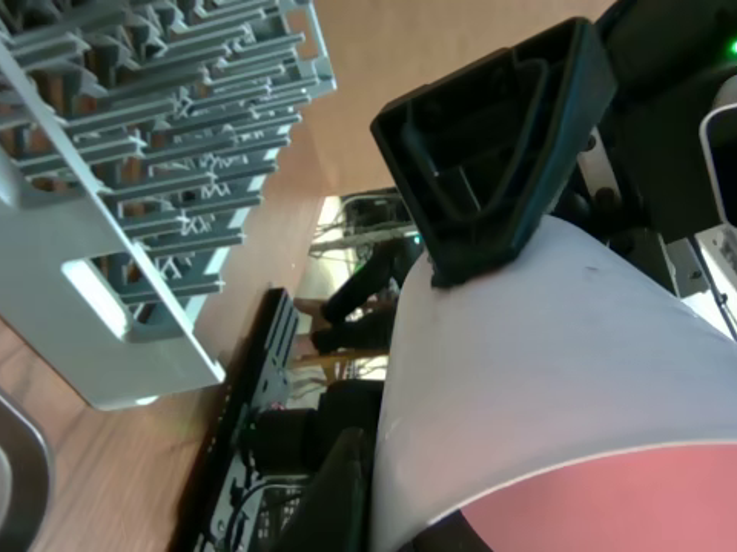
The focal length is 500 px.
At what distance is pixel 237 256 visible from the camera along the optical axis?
21.76 inches

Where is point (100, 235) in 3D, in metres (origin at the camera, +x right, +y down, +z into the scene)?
(-0.130, -0.020, 0.241)

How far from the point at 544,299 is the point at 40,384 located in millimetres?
318

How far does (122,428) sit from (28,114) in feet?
0.79

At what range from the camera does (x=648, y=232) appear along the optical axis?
165 mm

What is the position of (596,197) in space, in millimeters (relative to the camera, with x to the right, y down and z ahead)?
(78, -27, 169)

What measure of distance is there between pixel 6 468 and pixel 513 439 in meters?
0.31

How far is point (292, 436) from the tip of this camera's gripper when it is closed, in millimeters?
379

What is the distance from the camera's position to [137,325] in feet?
0.96

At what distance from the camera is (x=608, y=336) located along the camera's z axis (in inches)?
2.94

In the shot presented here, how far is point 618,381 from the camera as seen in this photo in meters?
0.07

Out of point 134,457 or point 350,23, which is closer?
point 134,457

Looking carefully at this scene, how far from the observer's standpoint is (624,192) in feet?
0.55

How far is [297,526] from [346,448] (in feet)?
0.07

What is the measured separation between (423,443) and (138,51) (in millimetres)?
432

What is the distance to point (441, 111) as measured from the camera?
0.13m

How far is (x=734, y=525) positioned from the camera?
0.10 m

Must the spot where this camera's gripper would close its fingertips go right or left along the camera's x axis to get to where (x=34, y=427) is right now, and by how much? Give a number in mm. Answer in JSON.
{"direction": "left", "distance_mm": 185}

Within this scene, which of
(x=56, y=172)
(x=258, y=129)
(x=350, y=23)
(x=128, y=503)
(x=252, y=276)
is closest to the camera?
(x=56, y=172)

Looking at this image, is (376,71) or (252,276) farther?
(376,71)

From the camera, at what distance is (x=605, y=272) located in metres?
0.10

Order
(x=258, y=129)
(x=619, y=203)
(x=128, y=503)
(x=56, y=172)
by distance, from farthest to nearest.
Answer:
1. (x=258, y=129)
2. (x=128, y=503)
3. (x=56, y=172)
4. (x=619, y=203)

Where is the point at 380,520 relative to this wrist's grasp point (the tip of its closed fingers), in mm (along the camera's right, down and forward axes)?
(2, -3, -32)

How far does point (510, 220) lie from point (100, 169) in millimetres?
345

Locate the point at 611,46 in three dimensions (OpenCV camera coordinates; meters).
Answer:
(0.098, -0.092, 0.199)

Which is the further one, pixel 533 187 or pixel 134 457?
pixel 134 457

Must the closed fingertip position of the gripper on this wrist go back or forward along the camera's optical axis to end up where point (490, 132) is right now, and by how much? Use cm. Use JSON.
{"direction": "forward", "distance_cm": 3.6}
